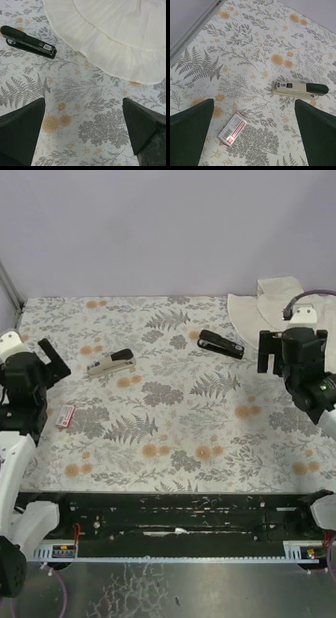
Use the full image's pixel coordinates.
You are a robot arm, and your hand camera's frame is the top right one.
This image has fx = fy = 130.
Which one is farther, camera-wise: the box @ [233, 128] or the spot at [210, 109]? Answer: the box @ [233, 128]
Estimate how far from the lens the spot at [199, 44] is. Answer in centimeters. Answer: 39.2cm
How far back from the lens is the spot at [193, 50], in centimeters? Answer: 38.1cm
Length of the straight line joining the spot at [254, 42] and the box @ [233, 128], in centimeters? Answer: 26.9cm
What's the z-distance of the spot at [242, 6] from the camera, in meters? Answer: 0.471m
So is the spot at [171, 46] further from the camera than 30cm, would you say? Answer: yes
